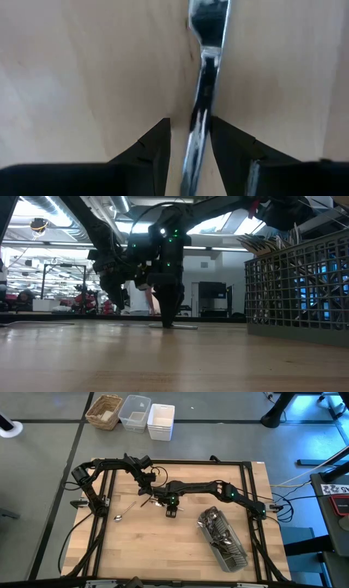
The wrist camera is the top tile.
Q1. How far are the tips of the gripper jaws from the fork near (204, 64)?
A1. 1.5 in from the fingertips.

